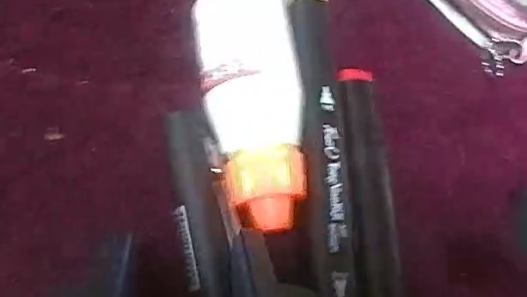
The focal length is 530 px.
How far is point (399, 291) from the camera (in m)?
0.127
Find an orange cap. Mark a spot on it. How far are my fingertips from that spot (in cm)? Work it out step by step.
Where the fingertips would meet: pixel (183, 244), depth ≈ 13.1 cm
Orange cap: pixel (263, 182), depth ≈ 13.4 cm
Forward = object depth − fingertip depth = 13.4 − 13.1 = 0.3 cm
Right of the fingertips ≈ 2.1 cm
Down from the fingertips ≈ -1.5 cm
Straight-line distance = √(forward² + right² + down²) = √(0.3² + 2.1² + (-1.5)²) = 2.6 cm
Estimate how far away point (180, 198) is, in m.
0.137
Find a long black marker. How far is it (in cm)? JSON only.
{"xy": [325, 135], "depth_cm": 14.6}
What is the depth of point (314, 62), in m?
0.152
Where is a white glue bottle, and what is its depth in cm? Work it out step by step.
Position in the image: (249, 69)
Edges: (206, 113), (300, 100)
Span in the image = √((300 − 206)² + (113 − 100)²) = 95 px
Actual span ≈ 2.6 cm
Distance = focal length × actual span ÷ span in the image = 530 × 2.6 ÷ 95 = 14.5 cm
